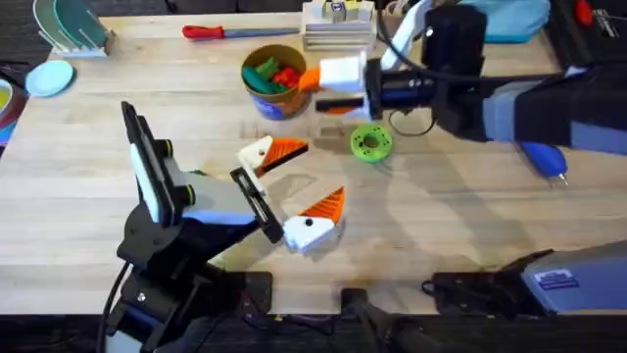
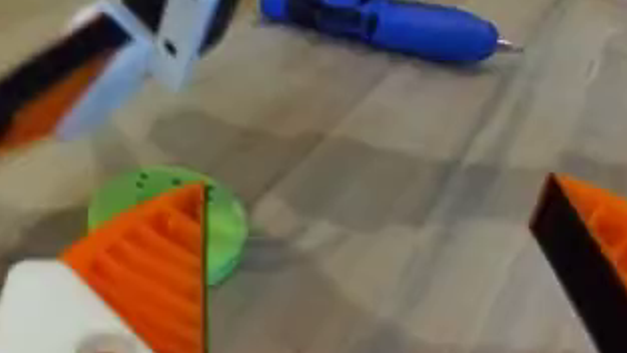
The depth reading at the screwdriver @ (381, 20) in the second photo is 63.5 centimetres.
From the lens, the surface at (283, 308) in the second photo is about 38.9 centimetres away.
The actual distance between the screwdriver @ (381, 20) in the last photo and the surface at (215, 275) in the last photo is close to 33.1 centimetres.
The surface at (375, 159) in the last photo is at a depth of 52.2 centimetres.
